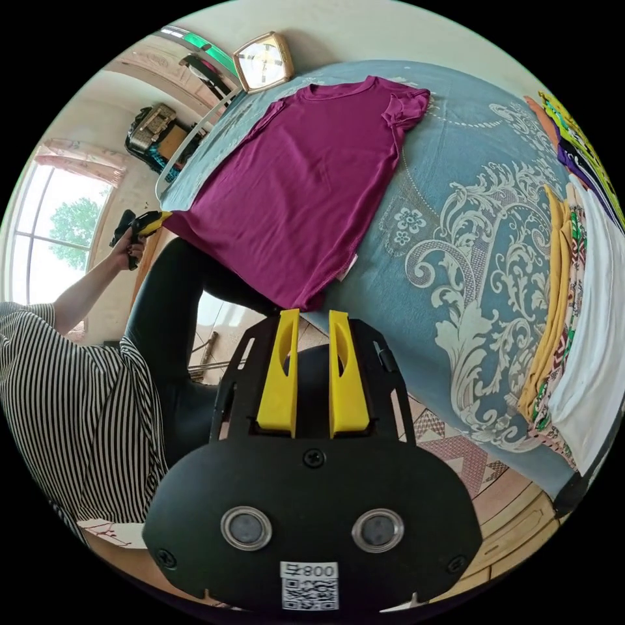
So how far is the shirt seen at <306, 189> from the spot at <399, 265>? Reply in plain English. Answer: About 8.3 inches, straight-line.
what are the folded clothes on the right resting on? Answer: they're on the bed with the blue patterned cover.
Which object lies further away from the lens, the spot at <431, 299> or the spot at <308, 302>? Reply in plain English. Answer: The spot at <308, 302>, by depth.
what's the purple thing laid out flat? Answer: it's a short-sleeved t-shirt.
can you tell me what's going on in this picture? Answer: a person in a striped top is using hand-held grippers with a purple t-shirt spread on a bed, with folded clothes off to the side.
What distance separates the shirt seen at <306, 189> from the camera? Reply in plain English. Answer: Roughly 10.7 inches.
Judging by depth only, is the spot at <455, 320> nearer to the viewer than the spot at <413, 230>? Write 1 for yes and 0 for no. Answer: 1
